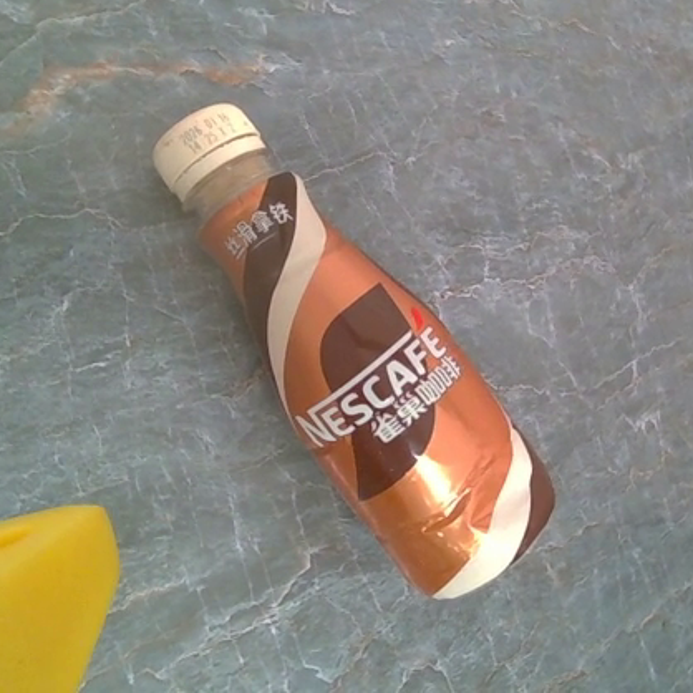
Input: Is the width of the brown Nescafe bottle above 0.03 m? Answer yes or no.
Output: yes
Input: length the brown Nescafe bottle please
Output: approximately 0.161 m
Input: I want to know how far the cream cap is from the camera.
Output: approximately 0.191 m
